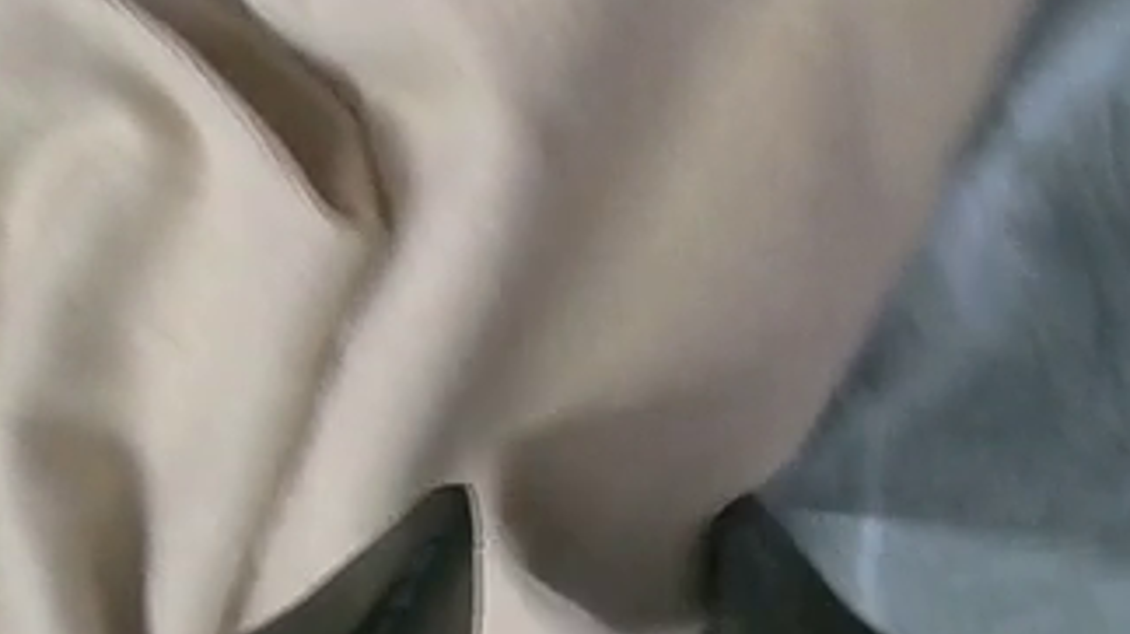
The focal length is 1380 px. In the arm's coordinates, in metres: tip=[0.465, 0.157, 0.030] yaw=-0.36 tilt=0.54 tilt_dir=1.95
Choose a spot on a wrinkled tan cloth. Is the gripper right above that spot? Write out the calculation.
Wrinkled tan cloth: pixel (197, 40)
Where the gripper would land: (599, 509)
Offset right in the image ≈ -0.045 m
Offset up in the image ≈ 0.047 m
Image right, in the arm's axes = (cos(yaw), sin(yaw)) = (cos(-0.36), sin(-0.36)) = (0.936, -0.352)
Image up, in the arm's axes = (-sin(yaw), cos(yaw)) = (0.352, 0.936)
Move = offset right · image right + offset up · image up = -0.045 · (0.936, -0.352) + 0.047 · (0.352, 0.936) = (-0.026, 0.060) m
Target = tip + move = (0.465, 0.157) + (-0.026, 0.060) = (0.439, 0.217) m
Distance to move = √((-0.026)² + 0.060²) = 0.065 m
Lined up (within 0.02 m)? 0.065 ≥ 0.02, so no
